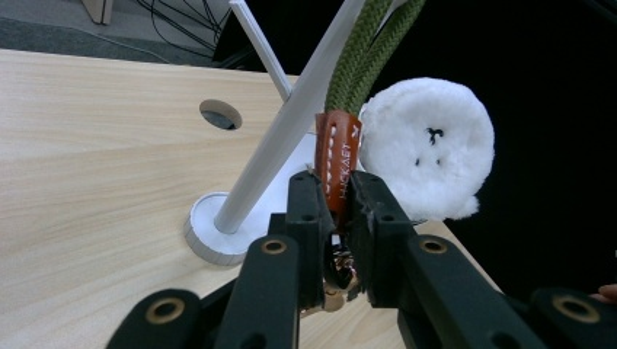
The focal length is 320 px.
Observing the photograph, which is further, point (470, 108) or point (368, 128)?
point (470, 108)

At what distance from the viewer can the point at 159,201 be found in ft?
0.792

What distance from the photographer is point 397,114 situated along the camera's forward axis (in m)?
0.255

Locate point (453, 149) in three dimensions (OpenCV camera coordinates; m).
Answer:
(0.136, -0.024, 0.295)

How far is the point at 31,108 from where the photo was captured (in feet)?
0.769

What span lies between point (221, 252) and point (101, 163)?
0.374ft

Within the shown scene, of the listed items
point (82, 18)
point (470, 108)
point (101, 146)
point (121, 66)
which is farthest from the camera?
point (82, 18)

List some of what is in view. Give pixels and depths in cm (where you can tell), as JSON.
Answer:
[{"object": "keychain", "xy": [336, 156]}, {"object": "post", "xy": [287, 119], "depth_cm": 17.3}]

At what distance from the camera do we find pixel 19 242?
0.587 ft

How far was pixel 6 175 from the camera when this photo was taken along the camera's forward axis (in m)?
0.197

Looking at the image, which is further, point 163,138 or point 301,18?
point 301,18

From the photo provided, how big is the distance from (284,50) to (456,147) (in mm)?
979

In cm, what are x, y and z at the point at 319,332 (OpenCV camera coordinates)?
(0.8, 12.2, 24.3)

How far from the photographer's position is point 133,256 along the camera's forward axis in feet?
0.676

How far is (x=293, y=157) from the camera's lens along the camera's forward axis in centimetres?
34.3

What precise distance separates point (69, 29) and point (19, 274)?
4.574 feet

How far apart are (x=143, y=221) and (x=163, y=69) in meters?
0.199

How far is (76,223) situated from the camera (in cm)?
20.1
